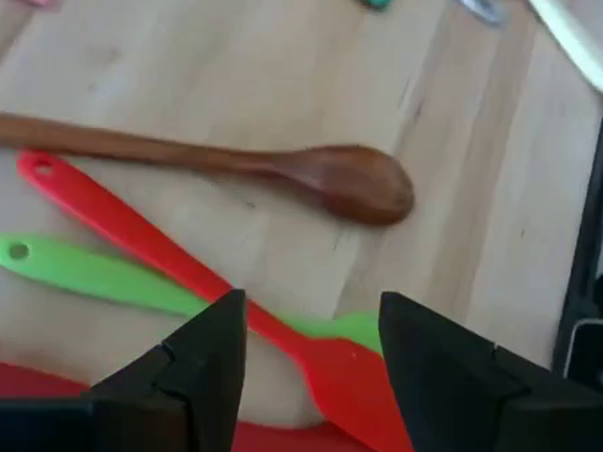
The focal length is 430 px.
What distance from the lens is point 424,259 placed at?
23.4 cm

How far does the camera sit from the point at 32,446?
0.115 ft

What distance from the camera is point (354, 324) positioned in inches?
8.27

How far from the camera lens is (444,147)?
9.91 inches

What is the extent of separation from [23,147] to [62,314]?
69mm

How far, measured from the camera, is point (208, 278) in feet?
0.593

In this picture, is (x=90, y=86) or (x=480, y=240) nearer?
(x=90, y=86)

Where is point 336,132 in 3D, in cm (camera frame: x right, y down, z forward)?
(1.8, -4.8, 22.6)

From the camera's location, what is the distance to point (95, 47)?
0.607ft

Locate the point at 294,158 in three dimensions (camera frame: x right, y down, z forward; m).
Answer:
(-0.004, -0.033, 0.209)

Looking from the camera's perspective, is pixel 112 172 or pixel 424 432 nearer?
pixel 424 432

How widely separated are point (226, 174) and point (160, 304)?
6.6 cm

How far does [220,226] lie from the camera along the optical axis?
19.4 cm

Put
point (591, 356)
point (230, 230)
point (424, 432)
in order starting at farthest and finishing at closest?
point (591, 356)
point (230, 230)
point (424, 432)

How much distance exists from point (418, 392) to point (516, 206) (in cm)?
21.4

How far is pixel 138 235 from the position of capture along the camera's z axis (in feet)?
0.567

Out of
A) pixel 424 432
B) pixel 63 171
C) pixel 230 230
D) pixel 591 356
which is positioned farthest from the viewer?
pixel 591 356

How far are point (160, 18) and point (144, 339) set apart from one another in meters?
0.146

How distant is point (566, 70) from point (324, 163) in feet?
0.673

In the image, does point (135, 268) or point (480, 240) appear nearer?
point (135, 268)

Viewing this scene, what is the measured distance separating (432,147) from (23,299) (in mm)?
214

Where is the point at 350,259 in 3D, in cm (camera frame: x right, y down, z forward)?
(2.4, 1.7, 21.7)

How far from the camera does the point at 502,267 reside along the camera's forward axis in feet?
0.831
